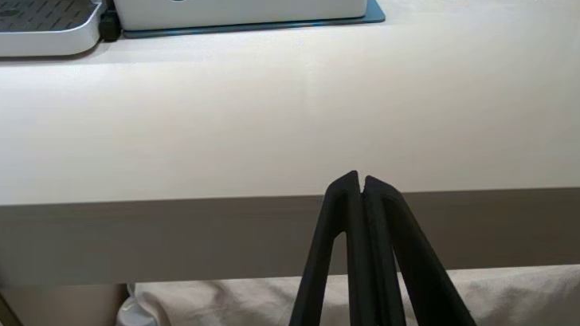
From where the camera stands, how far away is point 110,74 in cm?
52.9

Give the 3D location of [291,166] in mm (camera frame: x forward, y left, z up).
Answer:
(406, -1, -4)

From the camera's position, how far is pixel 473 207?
38.8cm

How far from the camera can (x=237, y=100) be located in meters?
0.485

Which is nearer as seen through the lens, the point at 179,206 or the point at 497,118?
the point at 179,206

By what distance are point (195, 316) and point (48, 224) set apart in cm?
33.3

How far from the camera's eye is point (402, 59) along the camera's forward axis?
540mm

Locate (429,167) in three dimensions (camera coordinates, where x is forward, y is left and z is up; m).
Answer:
(0.401, -0.109, -0.004)

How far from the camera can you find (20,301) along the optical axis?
0.490 metres

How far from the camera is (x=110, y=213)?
1.266 ft

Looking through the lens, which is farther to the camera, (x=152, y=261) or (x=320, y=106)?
(x=320, y=106)

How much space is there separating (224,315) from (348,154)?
37.2 cm

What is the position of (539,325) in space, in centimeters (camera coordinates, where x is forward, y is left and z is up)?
(66.8, -33.9, -22.0)

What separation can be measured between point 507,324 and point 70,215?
1.856 feet

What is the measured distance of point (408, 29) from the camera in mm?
598

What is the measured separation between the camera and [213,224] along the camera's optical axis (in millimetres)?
394

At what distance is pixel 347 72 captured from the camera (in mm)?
521

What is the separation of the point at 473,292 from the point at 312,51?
387mm

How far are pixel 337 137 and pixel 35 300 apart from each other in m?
0.342

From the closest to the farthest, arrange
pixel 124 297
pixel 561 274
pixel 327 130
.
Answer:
1. pixel 327 130
2. pixel 561 274
3. pixel 124 297

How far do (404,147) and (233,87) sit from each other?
177 millimetres

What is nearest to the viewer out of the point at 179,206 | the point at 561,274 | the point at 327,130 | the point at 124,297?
the point at 179,206

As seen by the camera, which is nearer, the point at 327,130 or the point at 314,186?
the point at 314,186
